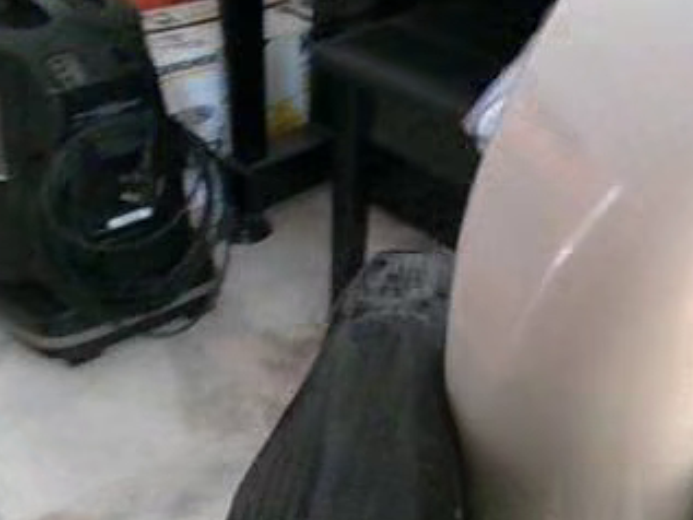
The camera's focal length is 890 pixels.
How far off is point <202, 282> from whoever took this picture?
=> 1.169 m.
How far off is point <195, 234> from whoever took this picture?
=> 1.137 m.
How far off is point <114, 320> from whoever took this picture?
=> 1.102 m.
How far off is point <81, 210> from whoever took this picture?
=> 1.017 m.
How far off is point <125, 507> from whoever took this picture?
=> 0.965 m.
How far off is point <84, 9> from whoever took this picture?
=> 1.064 m.
